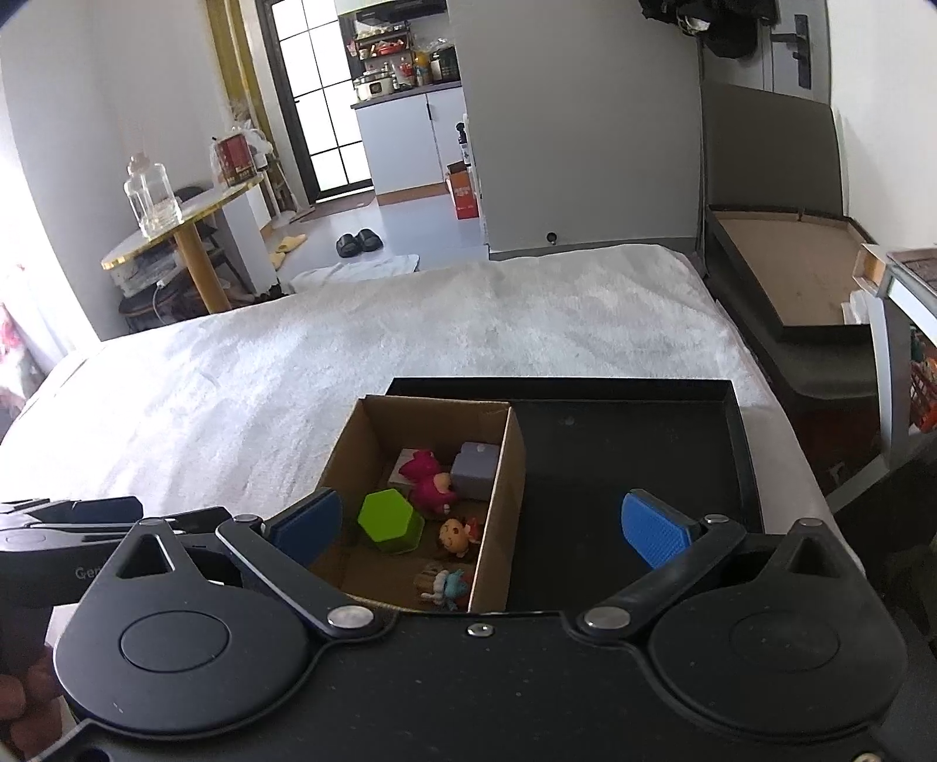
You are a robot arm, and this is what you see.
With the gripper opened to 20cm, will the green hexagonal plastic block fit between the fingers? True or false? true
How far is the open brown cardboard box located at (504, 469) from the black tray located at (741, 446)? 25.2cm
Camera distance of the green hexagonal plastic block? 36.0cm
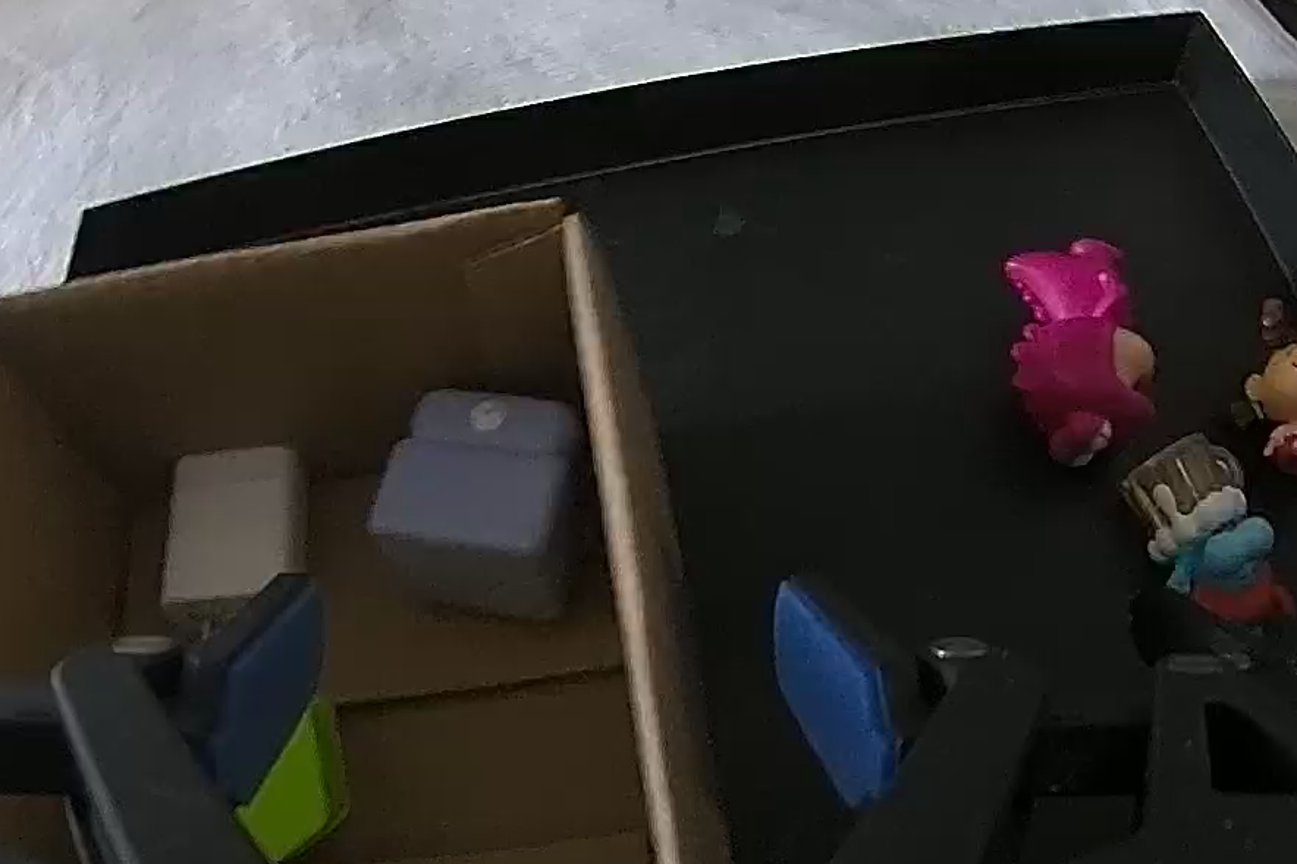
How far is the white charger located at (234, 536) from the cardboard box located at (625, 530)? 13.1cm
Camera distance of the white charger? 27.7cm
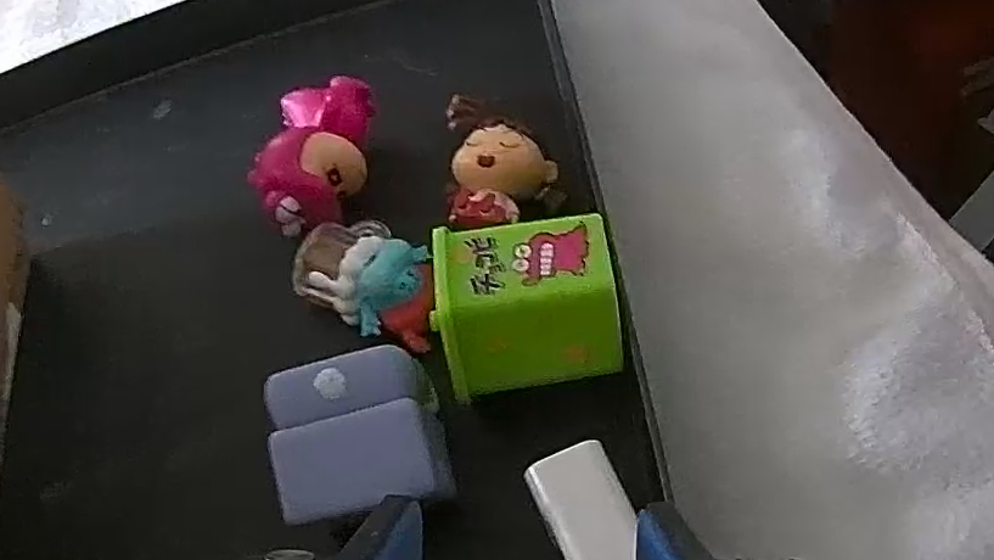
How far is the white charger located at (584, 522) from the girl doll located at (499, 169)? 12.9cm
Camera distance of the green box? 24.3cm
